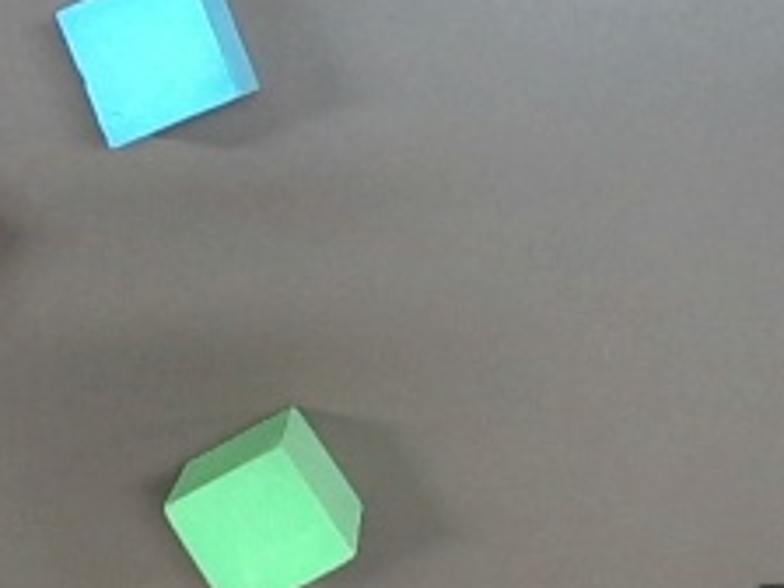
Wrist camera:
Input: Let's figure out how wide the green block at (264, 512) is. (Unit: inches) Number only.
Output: 3.0
